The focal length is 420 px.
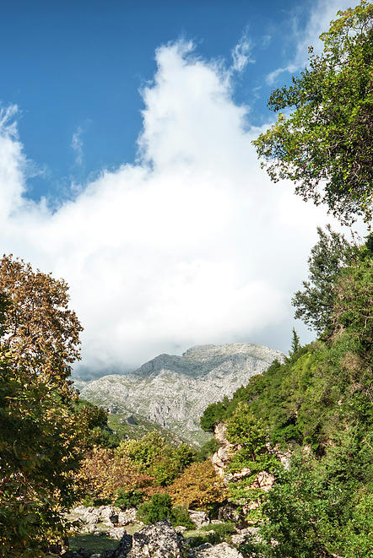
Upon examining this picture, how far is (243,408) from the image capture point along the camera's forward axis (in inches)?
2025

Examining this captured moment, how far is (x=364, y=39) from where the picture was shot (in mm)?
22243

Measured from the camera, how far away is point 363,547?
1176 centimetres

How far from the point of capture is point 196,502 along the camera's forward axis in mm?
46771

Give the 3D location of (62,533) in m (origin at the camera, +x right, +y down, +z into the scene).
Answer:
(-2.96, 6.08, 9.57)

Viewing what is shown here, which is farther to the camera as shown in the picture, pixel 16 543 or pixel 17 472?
pixel 17 472

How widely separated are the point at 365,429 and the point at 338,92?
1820 centimetres

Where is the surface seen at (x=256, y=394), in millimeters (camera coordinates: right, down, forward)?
(10587, 17658, 62749)

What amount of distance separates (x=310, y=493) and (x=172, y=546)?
16350 millimetres

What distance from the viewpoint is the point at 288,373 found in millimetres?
55656

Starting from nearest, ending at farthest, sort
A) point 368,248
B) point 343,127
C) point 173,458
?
point 343,127 < point 368,248 < point 173,458

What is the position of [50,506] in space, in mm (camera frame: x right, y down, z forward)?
(-3248, 5414, 9584)

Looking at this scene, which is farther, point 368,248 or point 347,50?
point 368,248

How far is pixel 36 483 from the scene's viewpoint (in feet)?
34.6

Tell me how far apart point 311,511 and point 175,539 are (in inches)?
661

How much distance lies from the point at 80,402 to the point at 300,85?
21755 mm

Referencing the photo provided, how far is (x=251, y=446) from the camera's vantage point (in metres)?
47.0

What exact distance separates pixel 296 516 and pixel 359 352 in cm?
1434

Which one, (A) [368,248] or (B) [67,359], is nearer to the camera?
(B) [67,359]

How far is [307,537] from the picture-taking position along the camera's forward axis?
16.2 metres

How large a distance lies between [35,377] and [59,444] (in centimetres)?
636

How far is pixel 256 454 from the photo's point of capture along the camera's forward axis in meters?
47.0

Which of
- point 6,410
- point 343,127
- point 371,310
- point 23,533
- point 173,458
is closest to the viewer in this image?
point 23,533
